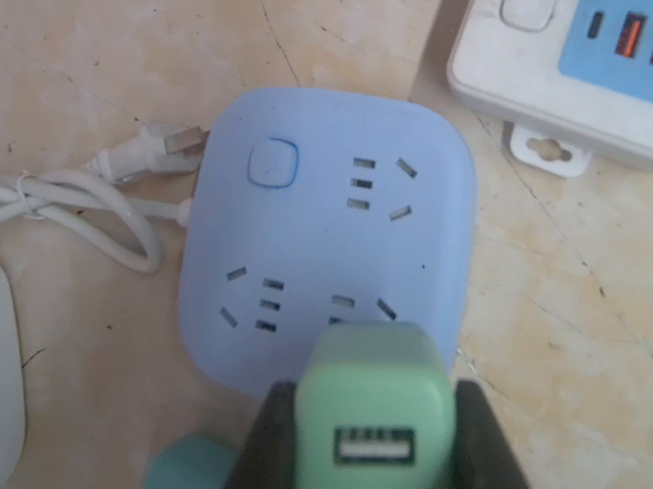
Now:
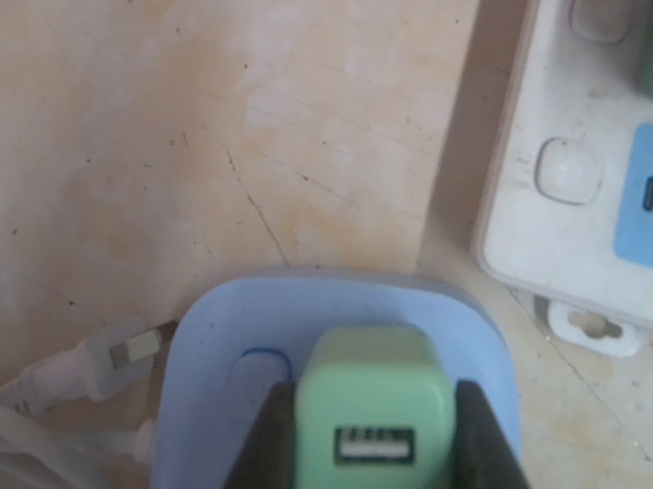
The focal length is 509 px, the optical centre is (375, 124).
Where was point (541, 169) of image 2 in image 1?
[505, 2]
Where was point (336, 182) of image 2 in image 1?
[348, 32]
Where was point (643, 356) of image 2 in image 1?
[589, 180]
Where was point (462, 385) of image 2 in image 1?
on the gripper
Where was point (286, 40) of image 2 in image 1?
out of view
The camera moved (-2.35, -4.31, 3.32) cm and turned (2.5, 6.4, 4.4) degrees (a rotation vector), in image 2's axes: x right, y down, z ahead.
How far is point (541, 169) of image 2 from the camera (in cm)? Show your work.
Same point in image 1: (505, 2)
Lens distortion: small, but non-square pixels can throw off triangulation
Depth ≈ 13.4 cm
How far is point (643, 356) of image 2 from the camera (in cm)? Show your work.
Same point in image 1: (589, 180)
Lens distortion: small, but non-square pixels can throw off triangulation
Depth ≈ 15.2 cm
